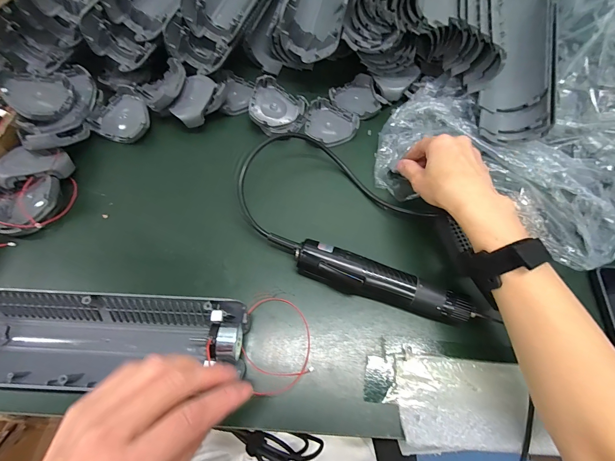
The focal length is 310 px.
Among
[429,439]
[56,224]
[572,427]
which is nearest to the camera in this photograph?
[572,427]

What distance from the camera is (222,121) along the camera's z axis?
18.64 inches

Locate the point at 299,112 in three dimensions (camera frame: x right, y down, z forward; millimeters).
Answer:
(-12, -179, 473)

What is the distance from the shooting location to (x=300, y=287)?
372mm

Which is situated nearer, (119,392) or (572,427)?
(119,392)

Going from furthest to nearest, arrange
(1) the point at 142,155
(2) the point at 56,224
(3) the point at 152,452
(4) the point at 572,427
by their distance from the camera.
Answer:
(1) the point at 142,155 > (2) the point at 56,224 > (4) the point at 572,427 > (3) the point at 152,452

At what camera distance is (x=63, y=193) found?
0.398 meters

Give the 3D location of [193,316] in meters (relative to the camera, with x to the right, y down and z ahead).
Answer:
(-0.121, 0.091, 0.332)

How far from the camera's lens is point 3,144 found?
0.396 meters

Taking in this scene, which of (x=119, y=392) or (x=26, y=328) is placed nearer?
(x=119, y=392)

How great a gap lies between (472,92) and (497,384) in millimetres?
386

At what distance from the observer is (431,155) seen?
13.61 inches

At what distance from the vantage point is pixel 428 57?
0.506m

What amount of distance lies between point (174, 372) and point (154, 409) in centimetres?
2.3

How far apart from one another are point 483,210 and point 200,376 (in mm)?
280

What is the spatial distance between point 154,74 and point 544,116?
1.867 ft

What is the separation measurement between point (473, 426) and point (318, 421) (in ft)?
0.510

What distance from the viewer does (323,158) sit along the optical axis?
461 mm

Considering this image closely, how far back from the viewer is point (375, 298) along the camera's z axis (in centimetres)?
35.0

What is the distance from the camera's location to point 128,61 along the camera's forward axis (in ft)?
1.519

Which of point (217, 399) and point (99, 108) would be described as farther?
point (99, 108)

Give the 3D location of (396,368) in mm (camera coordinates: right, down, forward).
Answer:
(95, 148, 335)

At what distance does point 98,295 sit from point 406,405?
1.085 feet
